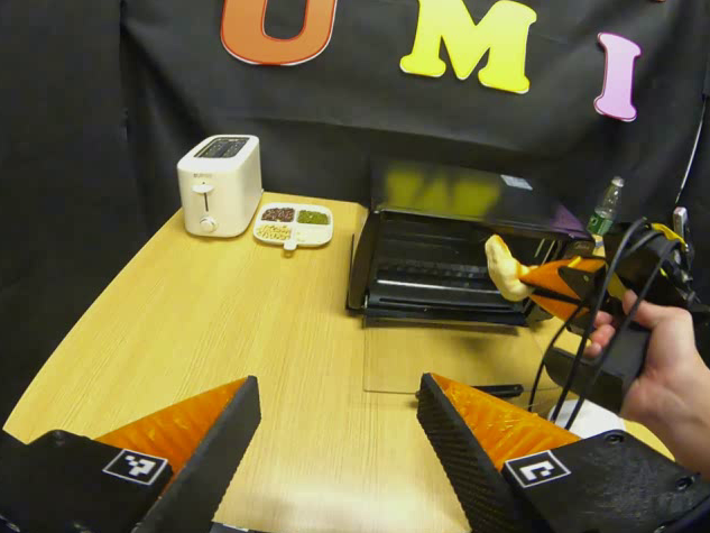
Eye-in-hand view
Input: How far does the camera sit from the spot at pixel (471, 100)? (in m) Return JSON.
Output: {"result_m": 0.722}
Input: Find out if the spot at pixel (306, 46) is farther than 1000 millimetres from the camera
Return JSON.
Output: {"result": false}
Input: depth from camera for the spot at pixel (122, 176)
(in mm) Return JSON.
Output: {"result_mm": 679}
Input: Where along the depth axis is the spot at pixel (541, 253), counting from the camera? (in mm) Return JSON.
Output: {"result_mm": 443}
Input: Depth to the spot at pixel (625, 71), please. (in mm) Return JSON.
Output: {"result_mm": 588}
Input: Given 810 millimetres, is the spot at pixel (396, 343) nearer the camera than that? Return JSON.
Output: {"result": true}
